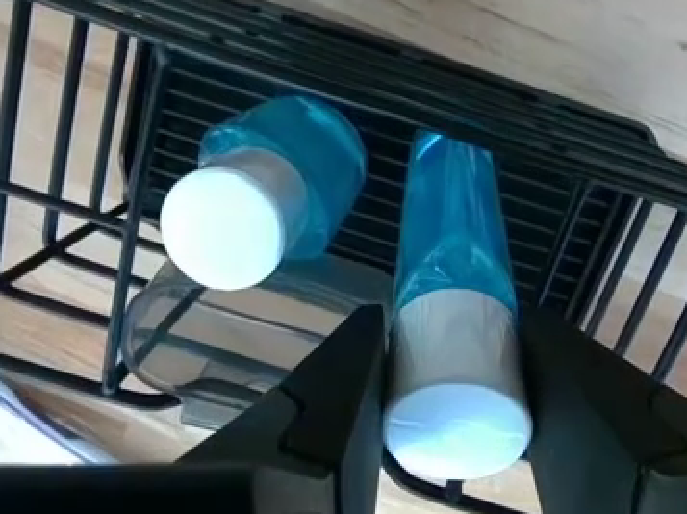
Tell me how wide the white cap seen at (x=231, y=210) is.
~0.02 m
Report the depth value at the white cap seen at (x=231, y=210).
~0.11 m
